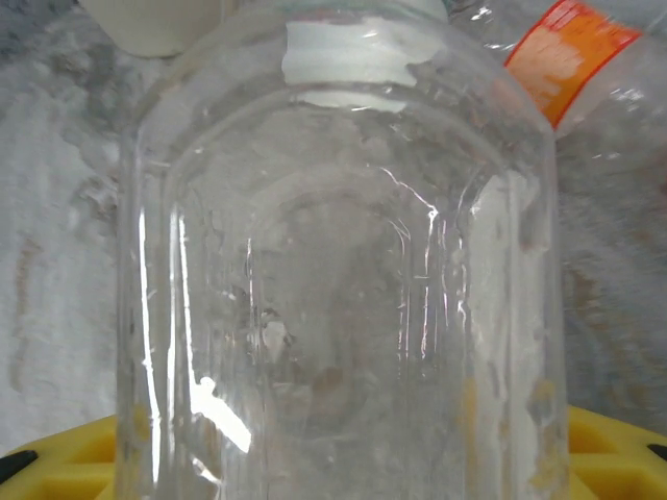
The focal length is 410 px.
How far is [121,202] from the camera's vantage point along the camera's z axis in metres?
0.28

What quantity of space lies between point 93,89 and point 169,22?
0.353ft

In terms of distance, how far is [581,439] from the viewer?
0.07 m

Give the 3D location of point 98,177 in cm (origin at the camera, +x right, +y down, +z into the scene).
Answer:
(-18.8, -5.8, 32.1)

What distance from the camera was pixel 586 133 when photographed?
9.00 inches

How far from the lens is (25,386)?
0.789 ft

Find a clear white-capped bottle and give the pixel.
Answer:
(344, 260)

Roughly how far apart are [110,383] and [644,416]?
25.8cm

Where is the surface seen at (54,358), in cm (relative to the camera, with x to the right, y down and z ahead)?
(-17.1, 6.6, 24.6)

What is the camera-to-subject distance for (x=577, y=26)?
19.5cm

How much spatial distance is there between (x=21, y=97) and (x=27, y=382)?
331 mm

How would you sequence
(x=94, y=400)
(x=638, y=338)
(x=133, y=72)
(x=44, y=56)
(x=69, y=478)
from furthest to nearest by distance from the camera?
(x=44, y=56) → (x=133, y=72) → (x=94, y=400) → (x=638, y=338) → (x=69, y=478)

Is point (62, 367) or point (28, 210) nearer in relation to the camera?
point (62, 367)

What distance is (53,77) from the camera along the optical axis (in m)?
0.42

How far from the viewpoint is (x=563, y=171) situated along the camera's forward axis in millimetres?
221

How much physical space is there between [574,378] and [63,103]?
18.59 inches

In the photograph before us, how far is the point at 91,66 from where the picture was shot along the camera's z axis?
1.363 ft

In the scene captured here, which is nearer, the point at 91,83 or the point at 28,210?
the point at 28,210
